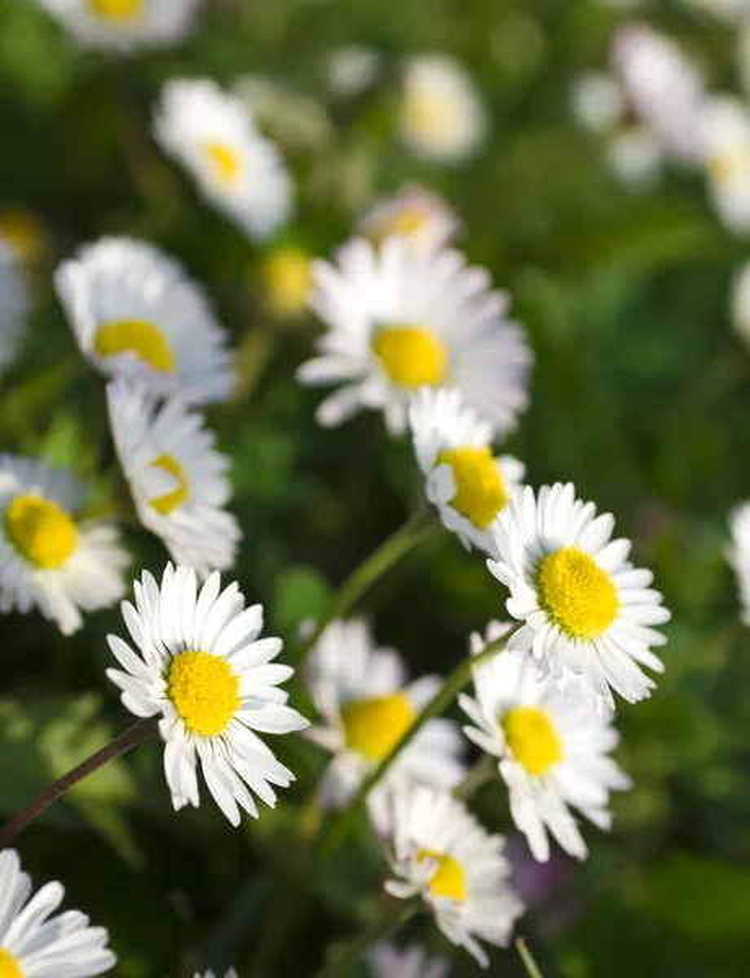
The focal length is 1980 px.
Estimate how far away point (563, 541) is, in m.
0.177
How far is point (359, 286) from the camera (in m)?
0.229
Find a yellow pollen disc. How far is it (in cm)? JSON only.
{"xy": [577, 594], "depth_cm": 17.3}
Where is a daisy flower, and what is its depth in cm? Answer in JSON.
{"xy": [206, 688], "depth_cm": 16.1}
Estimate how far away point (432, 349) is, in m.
0.228
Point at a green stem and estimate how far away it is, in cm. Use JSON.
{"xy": [406, 739], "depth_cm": 18.0}
